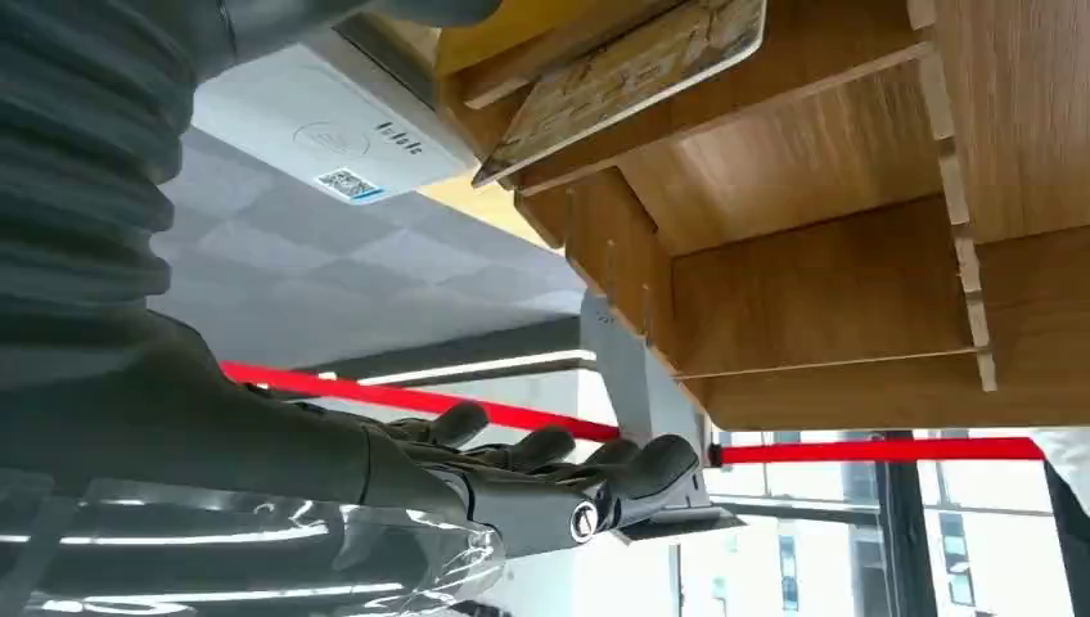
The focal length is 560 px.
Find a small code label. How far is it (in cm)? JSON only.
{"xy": [338, 180], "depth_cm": 26.0}
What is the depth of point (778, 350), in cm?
19.5
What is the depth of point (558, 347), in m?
3.418
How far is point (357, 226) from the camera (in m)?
2.211
